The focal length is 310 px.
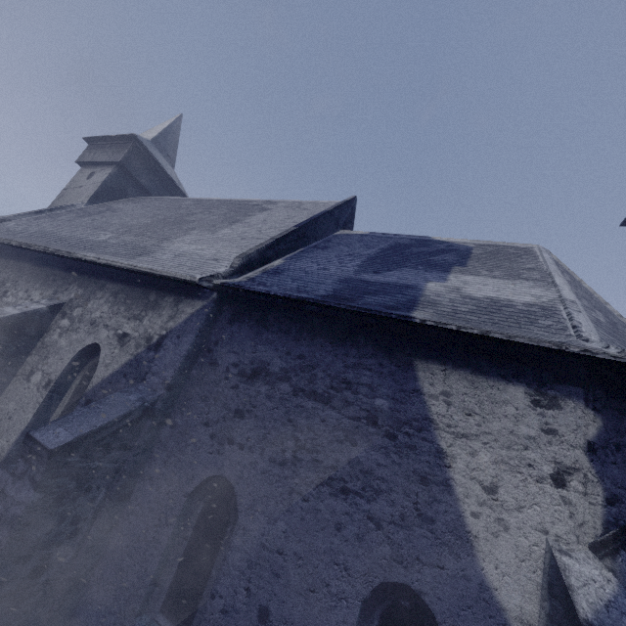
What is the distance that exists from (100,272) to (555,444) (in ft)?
31.3

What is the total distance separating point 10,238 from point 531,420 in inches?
533

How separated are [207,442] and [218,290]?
2.82 meters

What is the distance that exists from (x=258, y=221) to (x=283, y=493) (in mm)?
8005

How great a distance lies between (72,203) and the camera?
14992mm

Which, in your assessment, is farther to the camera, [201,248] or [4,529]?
[201,248]

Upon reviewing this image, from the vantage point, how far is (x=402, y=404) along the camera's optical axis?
178 inches

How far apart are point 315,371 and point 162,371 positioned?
9.45ft

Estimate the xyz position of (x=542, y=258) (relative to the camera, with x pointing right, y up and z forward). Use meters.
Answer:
(5.48, 1.30, 7.48)

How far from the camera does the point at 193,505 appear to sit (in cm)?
509

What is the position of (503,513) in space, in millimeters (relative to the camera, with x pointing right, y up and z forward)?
(2224, -2338, 3658)

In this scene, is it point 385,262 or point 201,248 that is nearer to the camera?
point 385,262

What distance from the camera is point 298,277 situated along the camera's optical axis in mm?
6672

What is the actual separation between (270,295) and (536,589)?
5.17 meters

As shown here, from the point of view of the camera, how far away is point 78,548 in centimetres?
474

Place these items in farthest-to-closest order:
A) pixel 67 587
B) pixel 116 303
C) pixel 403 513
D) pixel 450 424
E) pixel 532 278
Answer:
pixel 116 303 → pixel 532 278 → pixel 67 587 → pixel 450 424 → pixel 403 513

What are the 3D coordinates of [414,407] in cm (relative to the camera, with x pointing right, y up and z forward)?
(144, -134, 446)

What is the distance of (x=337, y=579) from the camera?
12.8ft

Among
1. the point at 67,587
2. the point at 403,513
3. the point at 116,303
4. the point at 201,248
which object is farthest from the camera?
the point at 201,248

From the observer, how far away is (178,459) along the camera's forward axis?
5.31m

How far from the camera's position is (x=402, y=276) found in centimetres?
659

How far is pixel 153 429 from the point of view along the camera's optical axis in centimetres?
548

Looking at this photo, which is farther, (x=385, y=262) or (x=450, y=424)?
(x=385, y=262)
